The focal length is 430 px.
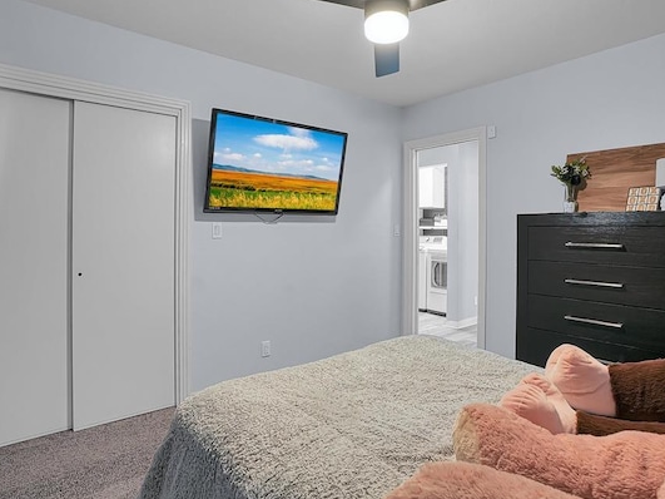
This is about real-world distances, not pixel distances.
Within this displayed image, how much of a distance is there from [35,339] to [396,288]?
9.78 feet

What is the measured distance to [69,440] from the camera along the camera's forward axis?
99.3 inches

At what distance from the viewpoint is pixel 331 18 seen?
8.18 feet

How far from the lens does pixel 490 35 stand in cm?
270

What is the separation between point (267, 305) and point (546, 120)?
8.40 ft

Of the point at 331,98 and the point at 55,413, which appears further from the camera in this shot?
the point at 331,98

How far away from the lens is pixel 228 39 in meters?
2.84

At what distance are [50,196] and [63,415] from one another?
1311 millimetres

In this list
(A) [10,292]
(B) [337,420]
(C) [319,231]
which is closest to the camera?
(B) [337,420]

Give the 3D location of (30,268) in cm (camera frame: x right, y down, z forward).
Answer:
(-174, 11, 251)

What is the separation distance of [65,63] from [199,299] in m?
1.67

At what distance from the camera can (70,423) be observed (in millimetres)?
2649

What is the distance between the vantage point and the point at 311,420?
3.85 feet

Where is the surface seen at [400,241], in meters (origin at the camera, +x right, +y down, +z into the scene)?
(0.68, -0.08, 4.37)

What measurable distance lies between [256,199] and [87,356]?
151 centimetres

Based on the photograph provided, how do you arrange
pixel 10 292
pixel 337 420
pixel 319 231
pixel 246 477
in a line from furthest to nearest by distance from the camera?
1. pixel 319 231
2. pixel 10 292
3. pixel 337 420
4. pixel 246 477

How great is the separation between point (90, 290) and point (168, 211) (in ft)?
2.26

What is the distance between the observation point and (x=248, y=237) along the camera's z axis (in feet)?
10.9

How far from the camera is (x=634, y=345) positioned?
7.53 ft

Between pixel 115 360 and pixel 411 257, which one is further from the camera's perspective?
pixel 411 257

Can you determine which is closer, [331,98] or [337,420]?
[337,420]

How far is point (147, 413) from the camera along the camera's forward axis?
2908 millimetres

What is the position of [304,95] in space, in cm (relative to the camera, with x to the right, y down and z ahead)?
(-23, -128, 361)
